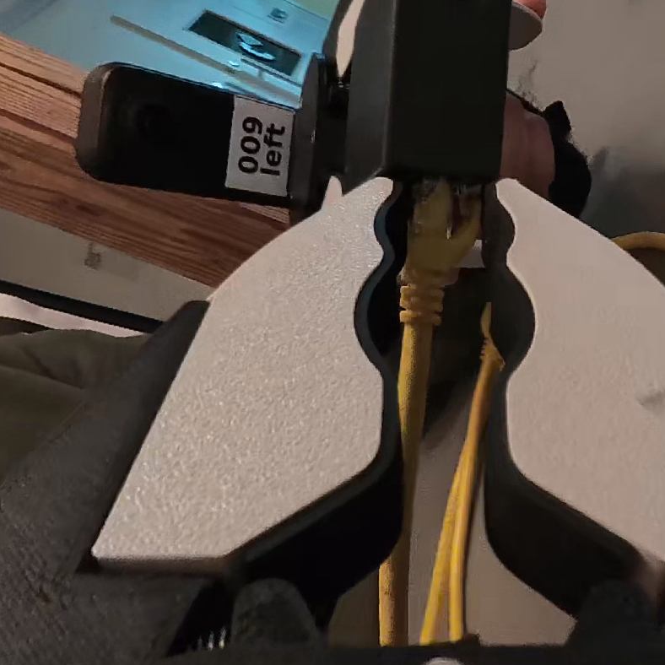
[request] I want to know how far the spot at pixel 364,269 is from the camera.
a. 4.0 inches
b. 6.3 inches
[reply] a. 4.0 inches
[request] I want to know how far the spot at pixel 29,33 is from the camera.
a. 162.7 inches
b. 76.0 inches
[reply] a. 162.7 inches
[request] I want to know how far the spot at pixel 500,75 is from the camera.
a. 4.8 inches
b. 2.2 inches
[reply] a. 4.8 inches
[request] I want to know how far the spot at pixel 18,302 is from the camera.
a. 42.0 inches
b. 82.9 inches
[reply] a. 42.0 inches
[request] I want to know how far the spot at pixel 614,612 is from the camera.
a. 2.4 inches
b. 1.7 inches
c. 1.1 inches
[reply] a. 2.4 inches
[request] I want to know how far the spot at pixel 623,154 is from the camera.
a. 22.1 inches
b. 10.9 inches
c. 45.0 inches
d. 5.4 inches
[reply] b. 10.9 inches
